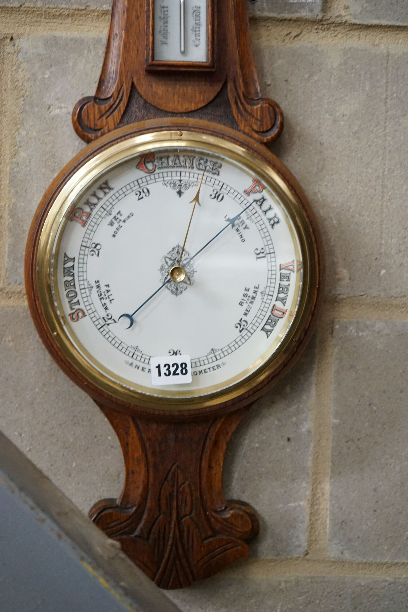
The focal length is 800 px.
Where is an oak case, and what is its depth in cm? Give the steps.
Location: (238, 388)
Endpoints: (111, 136), (234, 408)
Span in pixels = sqrt((234 - 111)^2 + (408 - 136)^2) = 299 px
Actual span ≈ 23.5 cm
Depth = focal length * actual span / span in pixels = 800 * 23.5 / 299 = 62.9 cm
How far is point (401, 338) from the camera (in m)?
0.671
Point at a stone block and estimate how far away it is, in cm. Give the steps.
Location: (47, 126)
Endpoints: (8, 280), (69, 36)
Span in pixels = sqrt((69 - 8)^2 + (280 - 36)^2) = 252 px
Actual span ≈ 20.6 cm
Depth = focal length * actual span / span in pixels = 800 * 20.6 / 252 = 65.4 cm
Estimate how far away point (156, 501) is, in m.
0.639
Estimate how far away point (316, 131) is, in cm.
66.5
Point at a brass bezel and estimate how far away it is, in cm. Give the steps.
Location: (121, 156)
Endpoints: (94, 156), (260, 384)
Span in pixels = sqrt((260 - 94)^2 + (384 - 156)^2) = 282 px
Actual span ≈ 22.0 cm
Depth = focal length * actual span / span in pixels = 800 * 22.0 / 282 = 62.4 cm
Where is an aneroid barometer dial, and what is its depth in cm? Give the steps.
Location: (176, 270)
Endpoints: (41, 236), (311, 302)
Span in pixels = sqrt((311 - 41)^2 + (302 - 236)^2) = 278 px
Actual span ≈ 21.8 cm
Depth = focal length * actual span / span in pixels = 800 * 21.8 / 278 = 62.7 cm
